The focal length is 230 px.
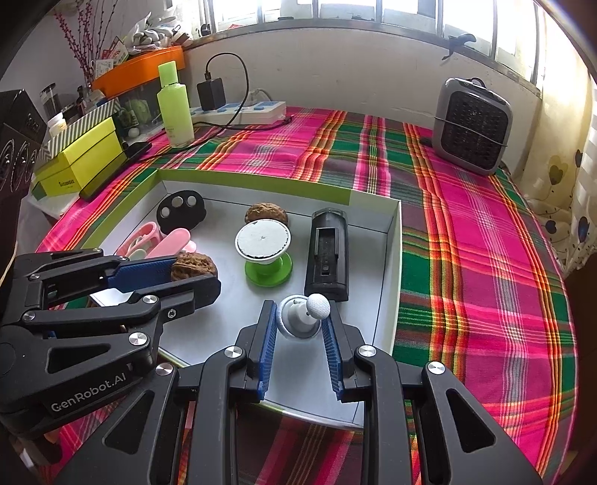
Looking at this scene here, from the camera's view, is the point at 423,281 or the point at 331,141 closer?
the point at 423,281

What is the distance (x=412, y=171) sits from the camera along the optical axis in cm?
24.5

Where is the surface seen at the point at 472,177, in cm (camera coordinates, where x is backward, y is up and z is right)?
(-24.7, 10.6, 25.5)

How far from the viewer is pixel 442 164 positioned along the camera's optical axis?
0.26 meters

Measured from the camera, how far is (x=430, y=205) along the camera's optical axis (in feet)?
0.66

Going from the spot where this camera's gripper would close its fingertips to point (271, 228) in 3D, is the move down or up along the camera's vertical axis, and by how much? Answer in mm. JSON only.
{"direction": "up", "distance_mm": 50}

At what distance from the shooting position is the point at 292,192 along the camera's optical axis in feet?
0.58

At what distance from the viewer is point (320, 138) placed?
304mm

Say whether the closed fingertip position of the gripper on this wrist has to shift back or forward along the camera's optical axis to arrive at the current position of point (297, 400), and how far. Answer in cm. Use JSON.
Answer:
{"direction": "back", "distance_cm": 2.5}

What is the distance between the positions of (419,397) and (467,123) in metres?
0.33

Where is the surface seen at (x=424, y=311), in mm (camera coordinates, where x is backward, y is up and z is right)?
(-132, -41, 85)

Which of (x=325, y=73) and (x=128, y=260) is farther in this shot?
(x=325, y=73)

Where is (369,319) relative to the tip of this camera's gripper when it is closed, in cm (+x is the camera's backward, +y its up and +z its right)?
(-0.3, -0.6, 4.4)

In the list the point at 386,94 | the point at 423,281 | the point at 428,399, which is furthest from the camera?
the point at 386,94

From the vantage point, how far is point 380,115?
17.45 inches

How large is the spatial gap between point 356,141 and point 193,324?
0.30 metres

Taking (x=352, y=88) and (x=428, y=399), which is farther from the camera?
(x=352, y=88)

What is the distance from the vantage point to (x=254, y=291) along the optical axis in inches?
5.87

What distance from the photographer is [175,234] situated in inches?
5.98

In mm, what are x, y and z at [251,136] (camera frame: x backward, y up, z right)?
(-314, 173, -69)

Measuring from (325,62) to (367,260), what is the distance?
0.49 metres

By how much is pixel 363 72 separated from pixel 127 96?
56.8cm

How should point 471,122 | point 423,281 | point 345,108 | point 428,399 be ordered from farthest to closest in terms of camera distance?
point 345,108 → point 471,122 → point 423,281 → point 428,399

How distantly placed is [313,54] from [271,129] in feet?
0.87

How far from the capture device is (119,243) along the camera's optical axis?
0.18 metres

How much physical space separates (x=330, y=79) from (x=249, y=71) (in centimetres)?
20.7

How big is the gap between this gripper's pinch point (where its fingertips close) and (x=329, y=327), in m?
0.04
